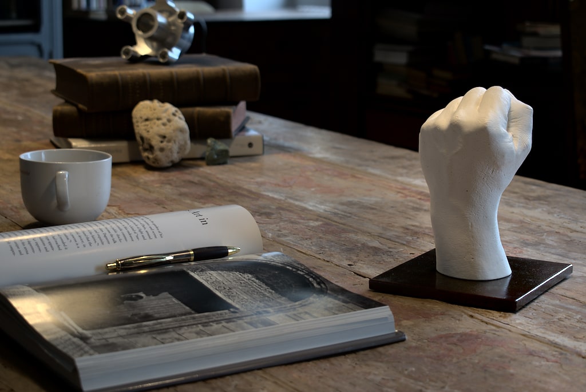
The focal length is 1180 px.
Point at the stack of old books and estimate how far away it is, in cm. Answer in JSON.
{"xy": [161, 82], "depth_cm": 176.5}
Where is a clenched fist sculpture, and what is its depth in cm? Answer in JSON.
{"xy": [473, 177], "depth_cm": 112.2}
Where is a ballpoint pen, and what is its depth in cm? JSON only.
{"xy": [173, 258], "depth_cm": 114.6}
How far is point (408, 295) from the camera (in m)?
1.156
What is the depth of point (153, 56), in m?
1.869
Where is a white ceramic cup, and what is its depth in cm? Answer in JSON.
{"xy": [65, 185], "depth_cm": 129.6}
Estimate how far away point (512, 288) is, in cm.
114.5
